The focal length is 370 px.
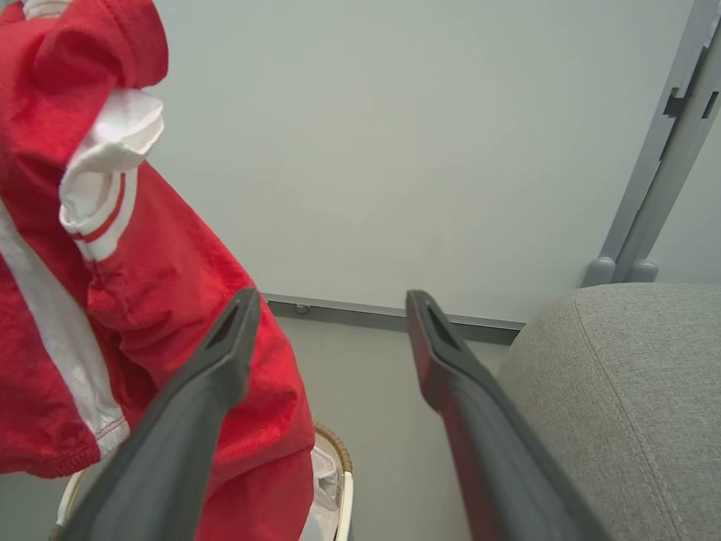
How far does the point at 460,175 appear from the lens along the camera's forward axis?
61.1 cm

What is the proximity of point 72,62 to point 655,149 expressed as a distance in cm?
69.5

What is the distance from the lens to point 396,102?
56.3 centimetres

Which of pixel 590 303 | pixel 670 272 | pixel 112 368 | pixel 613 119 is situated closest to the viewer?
pixel 112 368

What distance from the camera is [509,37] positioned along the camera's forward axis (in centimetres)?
50.4

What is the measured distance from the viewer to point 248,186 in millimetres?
665

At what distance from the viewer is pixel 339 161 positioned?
2.037ft

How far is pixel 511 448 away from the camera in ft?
0.21

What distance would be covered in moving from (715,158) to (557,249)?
9.29 inches

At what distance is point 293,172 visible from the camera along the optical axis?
641 mm

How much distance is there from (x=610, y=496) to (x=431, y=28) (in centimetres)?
54.5

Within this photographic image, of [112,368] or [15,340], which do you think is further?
[112,368]

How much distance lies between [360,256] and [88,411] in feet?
1.87

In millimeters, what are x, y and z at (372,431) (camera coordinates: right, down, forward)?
(19, 267, 613)

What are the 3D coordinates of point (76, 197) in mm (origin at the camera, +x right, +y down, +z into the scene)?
(-108, -28, 128)

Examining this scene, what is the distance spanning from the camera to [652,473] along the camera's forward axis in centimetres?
24.2

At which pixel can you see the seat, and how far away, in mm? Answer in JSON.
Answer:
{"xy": [665, 391], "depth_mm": 279}

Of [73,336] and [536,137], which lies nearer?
[73,336]

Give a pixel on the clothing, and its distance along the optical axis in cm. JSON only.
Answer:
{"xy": [28, 300], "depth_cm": 15.0}
